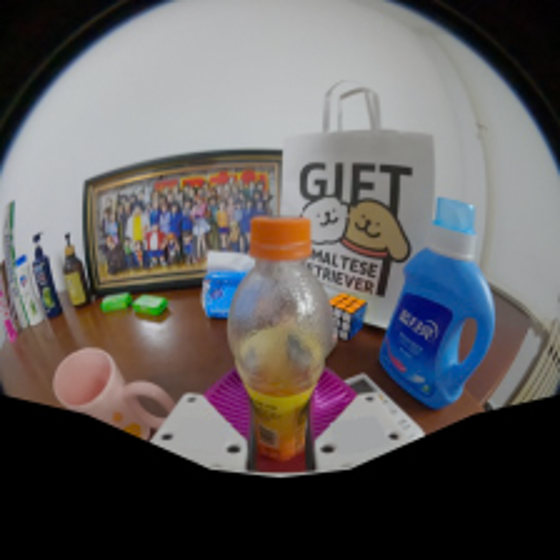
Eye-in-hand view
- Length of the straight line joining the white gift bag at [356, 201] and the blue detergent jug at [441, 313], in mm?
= 230
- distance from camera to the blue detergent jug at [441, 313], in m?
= 0.186
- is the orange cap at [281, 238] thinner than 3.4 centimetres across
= Yes
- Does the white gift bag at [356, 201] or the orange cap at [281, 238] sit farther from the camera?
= white gift bag
